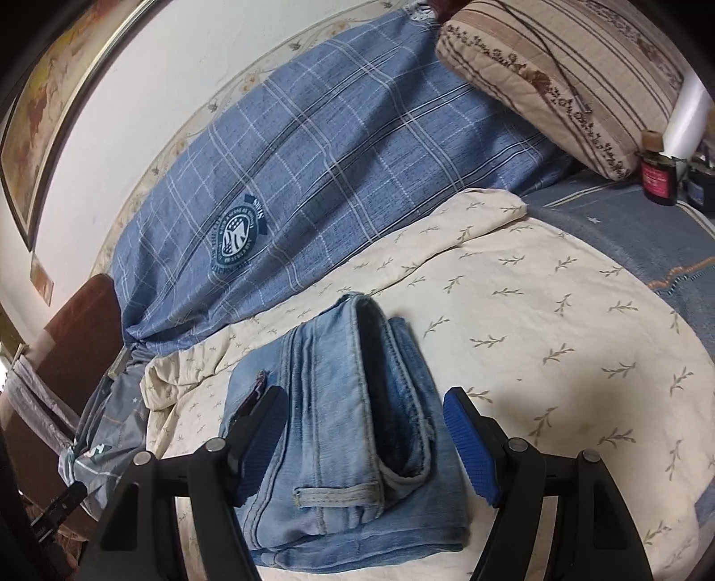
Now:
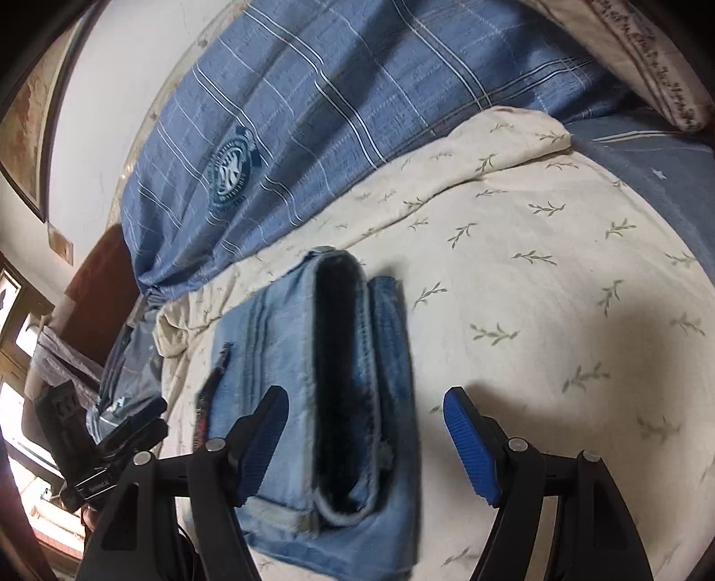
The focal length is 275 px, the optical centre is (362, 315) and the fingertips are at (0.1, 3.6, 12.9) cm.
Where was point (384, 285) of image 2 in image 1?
[399, 323]
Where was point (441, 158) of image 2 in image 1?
[429, 231]
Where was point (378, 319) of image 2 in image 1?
[400, 344]
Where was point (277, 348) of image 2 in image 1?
[323, 366]
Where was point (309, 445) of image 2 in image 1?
[368, 429]
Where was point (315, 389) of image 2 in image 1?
[366, 387]
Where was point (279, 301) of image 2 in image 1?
[321, 331]
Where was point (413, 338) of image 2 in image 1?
[427, 356]
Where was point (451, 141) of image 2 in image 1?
[436, 218]
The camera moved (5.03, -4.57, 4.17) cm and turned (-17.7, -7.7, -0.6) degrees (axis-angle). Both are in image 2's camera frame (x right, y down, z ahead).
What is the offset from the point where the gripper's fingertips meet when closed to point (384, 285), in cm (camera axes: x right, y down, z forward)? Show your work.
In image 1: (399, 323)
Lens distortion: small
Without the rotation = (399, 323) rotated by (17.7, 7.7, 0.6) degrees = (441, 235)
Parallax in x = 441 - 384 = 57 px
Pixels from centre = 441 - 362 = 79 px
Depth = (focal length * move right - pixels from centre * move ahead) / parallax = (275 * 5.03 - 79 * 4.17) / 57 = (1383.25 - 329.43) / 57 = 1053.82 / 57 = 18.5 cm
Right of the camera = (x - centre x) * depth / focal length = (384 - 362) * 18.5 / 275 = 1.5 cm
Down from the camera = (y - centre y) * depth / focal length = (285 - 315) * 18.5 / 275 = -2.0 cm
From the fingertips = (right, down, depth) - fingertips = (1.5, -2.0, 18.5) - (0.1, 3.6, 12.9) = (1.4, -5.6, 5.6) cm
Is that point where the fingertips would close? no
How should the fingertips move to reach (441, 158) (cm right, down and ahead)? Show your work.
In image 1: (429, 231)
Lens distortion: too large to triangulate
Depth: about 21.8 cm
Right of the camera: about 7.3 cm
Down from the camera: about -14.6 cm
From the fingertips = (right, down, depth) - fingertips = (7.3, -14.6, 21.8) - (0.1, 3.6, 12.9) = (7.2, -18.2, 8.9) cm
Is that point where the fingertips would close? no
